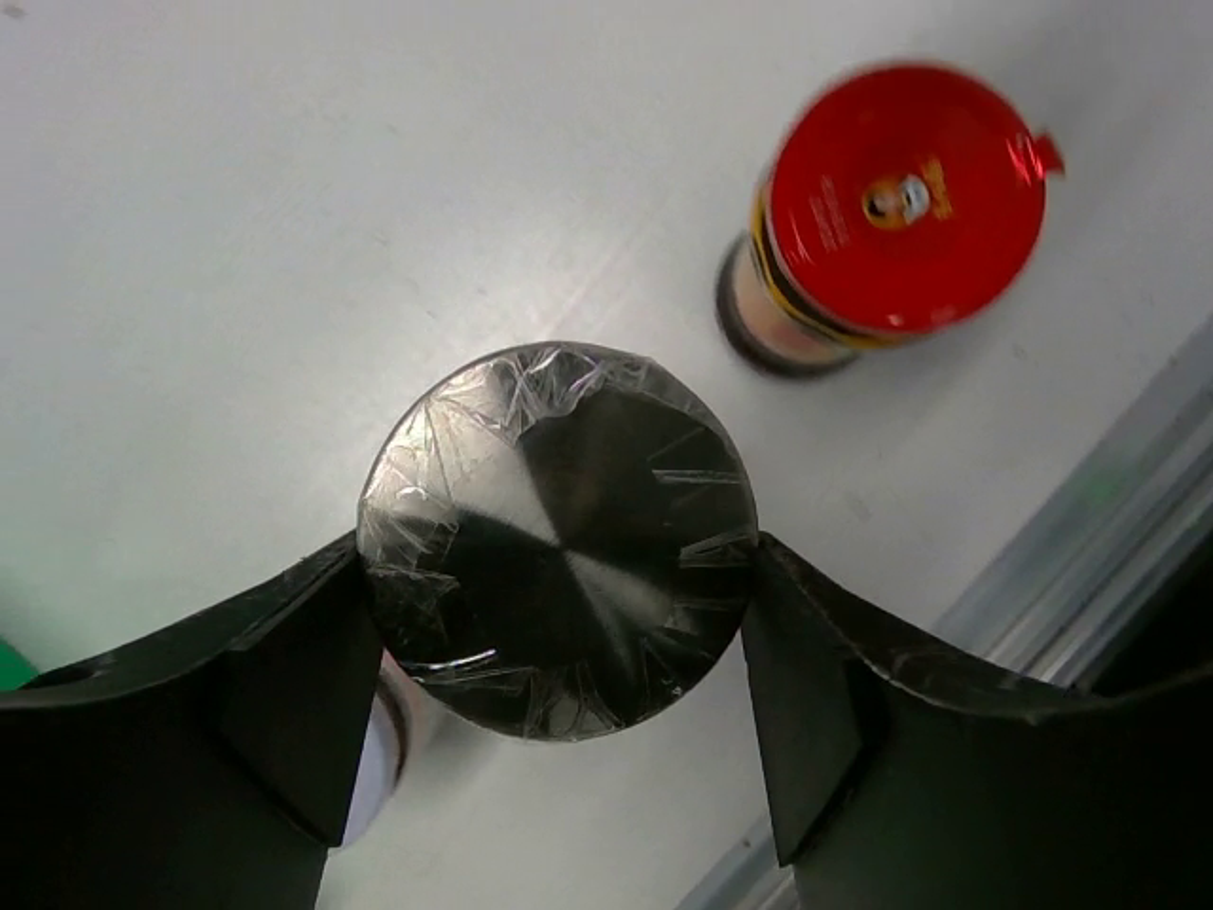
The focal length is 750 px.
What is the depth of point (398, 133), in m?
0.316
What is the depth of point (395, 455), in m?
0.124
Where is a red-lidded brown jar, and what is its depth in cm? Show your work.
Position in the image: (899, 213)
Opposite edges: (771, 167), (996, 297)
Size in pixels = sqrt((996 - 771)^2 + (297 - 167)^2) = 260 px
Actual size: about 6.2 cm
Distance = focal length * actual size / size in pixels = 750 * 6.2 / 260 = 17.9 cm
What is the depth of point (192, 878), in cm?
7.8
